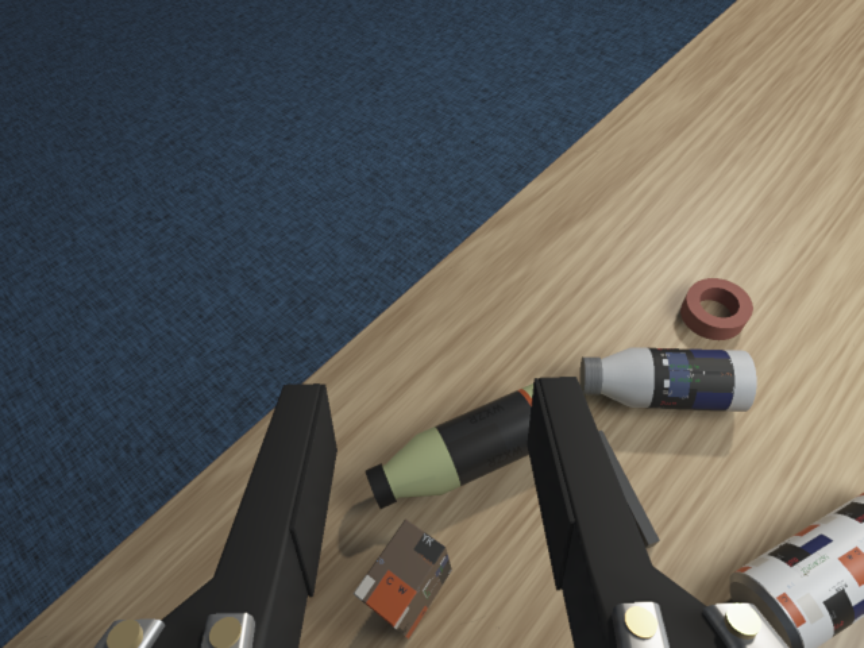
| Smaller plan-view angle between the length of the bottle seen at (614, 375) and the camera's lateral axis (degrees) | 5° |
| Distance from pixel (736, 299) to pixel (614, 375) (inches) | 5.8 inches |
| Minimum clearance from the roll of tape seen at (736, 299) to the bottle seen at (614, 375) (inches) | 1.1 inches |
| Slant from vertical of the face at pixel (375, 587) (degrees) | 90° |
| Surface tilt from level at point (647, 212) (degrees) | 0° |
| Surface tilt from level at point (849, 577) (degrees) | 10° |
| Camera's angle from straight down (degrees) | 34° |
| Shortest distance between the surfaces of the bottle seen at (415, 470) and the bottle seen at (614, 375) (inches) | 1.2 inches |
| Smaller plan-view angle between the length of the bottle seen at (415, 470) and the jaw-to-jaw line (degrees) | 22° |
